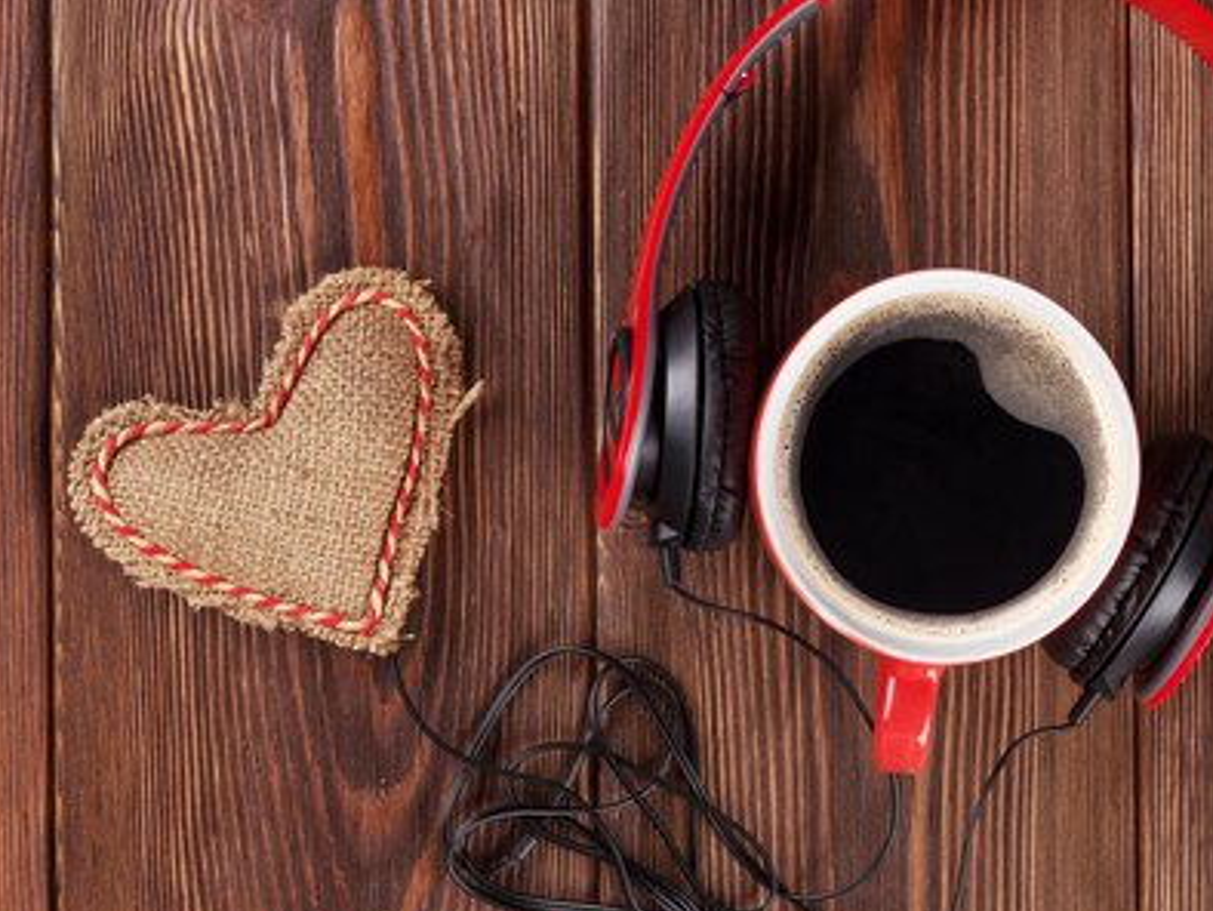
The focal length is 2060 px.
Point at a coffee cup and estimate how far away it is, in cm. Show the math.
Position in the image: (943, 478)
Edges: (894, 767), (980, 275)
Size in pixels = sqrt((980 - 894)**2 + (767 - 275)**2) = 499 px
True size ~ 11.5 cm
Distance = focal length * true size / size in pixels = 2060 * 11.5 / 499 = 47.5 cm
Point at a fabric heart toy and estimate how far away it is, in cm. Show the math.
Position in the image: (294, 469)
Edges: (133, 577), (460, 355)
Size in pixels = sqrt((460 - 133)**2 + (577 - 355)**2) = 395 px
True size ~ 9.9 cm
Distance = focal length * true size / size in pixels = 2060 * 9.9 / 395 = 51.6 cm
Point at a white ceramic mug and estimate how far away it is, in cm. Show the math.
Position in the image: (1029, 392)
Edges: (888, 767), (999, 281)
Size in pixels = sqrt((999 - 888)**2 + (767 - 281)**2) = 499 px
True size ~ 11.3 cm
Distance = focal length * true size / size in pixels = 2060 * 11.3 / 499 = 46.6 cm
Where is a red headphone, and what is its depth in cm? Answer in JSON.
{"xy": [1180, 475], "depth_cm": 47.5}
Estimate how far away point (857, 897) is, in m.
0.524
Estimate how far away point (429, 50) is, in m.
0.526
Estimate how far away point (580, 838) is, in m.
0.521
